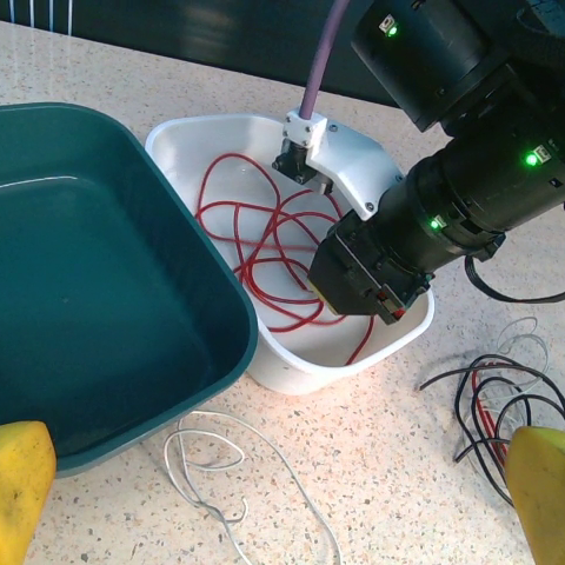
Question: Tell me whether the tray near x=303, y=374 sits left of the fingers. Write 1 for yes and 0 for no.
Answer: 0

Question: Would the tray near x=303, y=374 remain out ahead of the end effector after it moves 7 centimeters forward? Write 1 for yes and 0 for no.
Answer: 1

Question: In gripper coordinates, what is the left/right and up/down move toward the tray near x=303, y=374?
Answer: right: 1.5 centimeters; down: 10.7 centimeters

